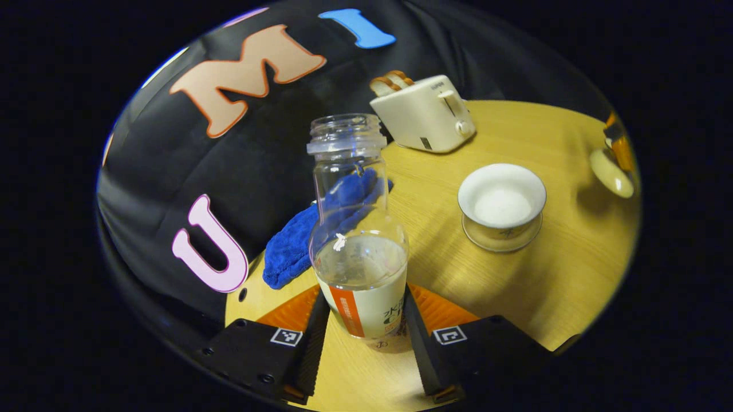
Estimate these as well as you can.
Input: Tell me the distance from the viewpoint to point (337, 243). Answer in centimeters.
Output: ~8.5 cm.
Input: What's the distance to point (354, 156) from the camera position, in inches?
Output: ~3.0 in.
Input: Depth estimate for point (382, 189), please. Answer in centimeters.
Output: ~8.6 cm.
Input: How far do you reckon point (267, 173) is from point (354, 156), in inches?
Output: ~17.0 in.
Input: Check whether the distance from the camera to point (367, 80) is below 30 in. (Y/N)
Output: Y.
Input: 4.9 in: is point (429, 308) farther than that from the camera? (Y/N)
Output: N.
